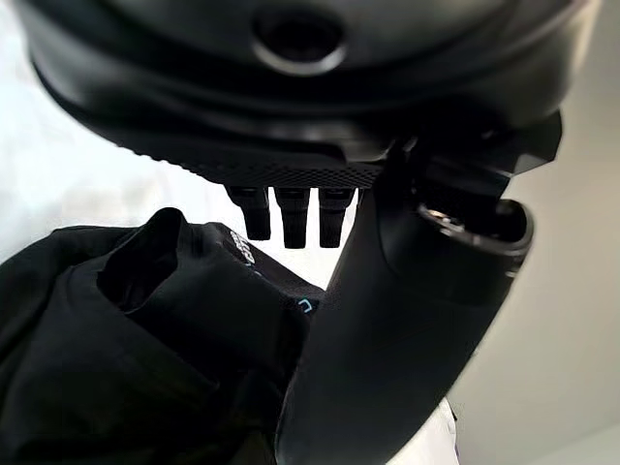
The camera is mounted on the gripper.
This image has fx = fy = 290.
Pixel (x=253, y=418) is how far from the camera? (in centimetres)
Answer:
About 15.4 centimetres.
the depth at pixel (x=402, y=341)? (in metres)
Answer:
About 0.055 metres.
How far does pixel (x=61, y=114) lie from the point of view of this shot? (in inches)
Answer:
It's roughly 9.7 inches from the lens.
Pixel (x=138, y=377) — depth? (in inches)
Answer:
I'd say 5.0 inches.
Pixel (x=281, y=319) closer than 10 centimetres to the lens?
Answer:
No.
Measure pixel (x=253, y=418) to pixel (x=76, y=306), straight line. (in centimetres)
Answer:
Roughly 10.2 centimetres.
